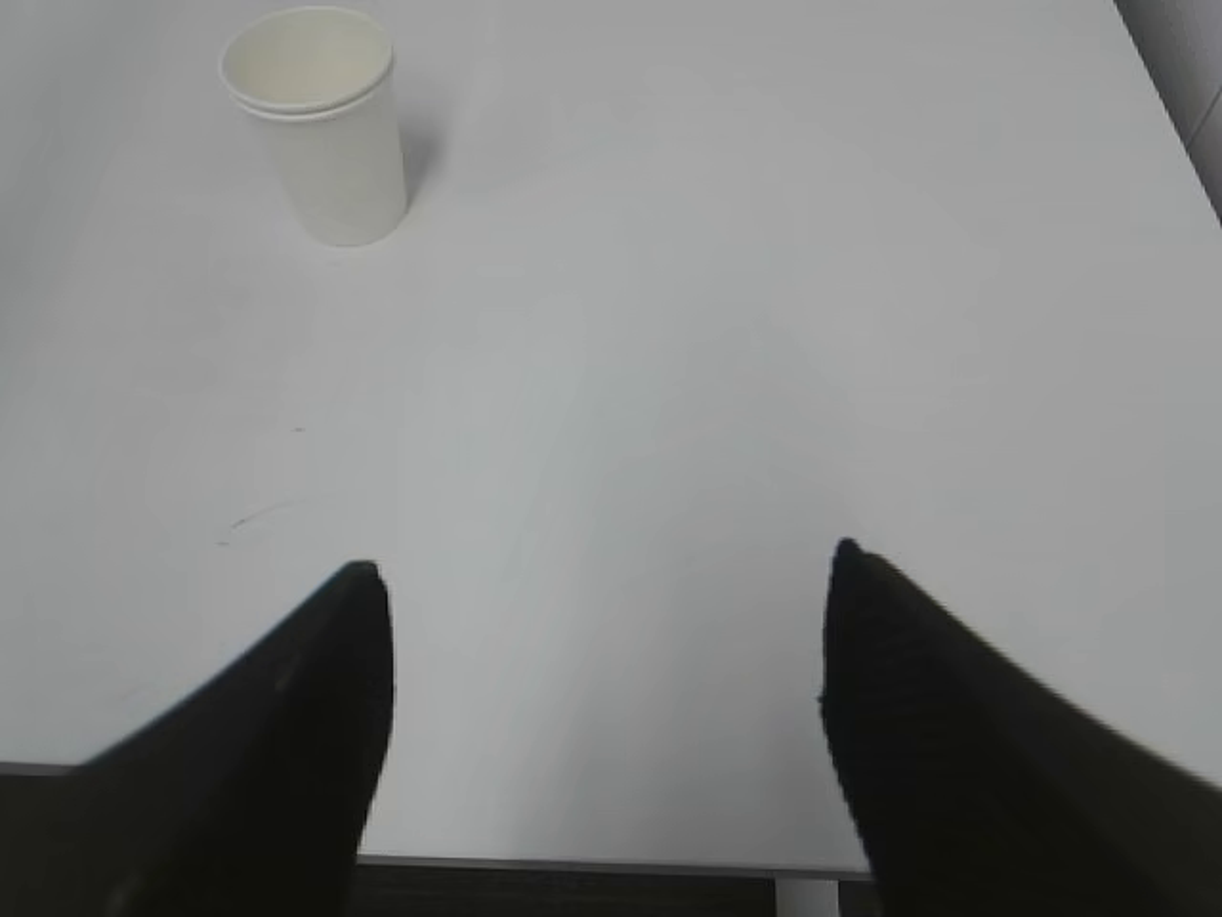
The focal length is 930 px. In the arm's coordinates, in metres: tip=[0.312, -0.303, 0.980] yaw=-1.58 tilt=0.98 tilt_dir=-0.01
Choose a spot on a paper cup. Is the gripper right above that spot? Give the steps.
Paper cup: at (308, 71)
Spot straight below the gripper: (597, 855)
Gap right in the image ≈ -0.129 m
Gap up in the image ≈ 0.330 m
Image right, in the arm's axes = (cos(yaw), sin(yaw)) = (cos(-1.58), sin(-1.58)) = (-0.009, -1.000)
Image up, in the arm's axes = (-sin(yaw), cos(yaw)) = (1.000, -0.009)
Move = gap right · image right + gap up · image up = -0.129 · (-0.009, -1.000) + 0.330 · (1.000, -0.009) = (0.331, 0.126) m
New position = tip + move = (0.312, -0.303) + (0.331, 0.126) = (0.643, -0.177) m
Distance to move = √(0.331² + 0.126²) = 0.354 m
Lined up (within 0.02 m)? 0.354 ≥ 0.02, so no
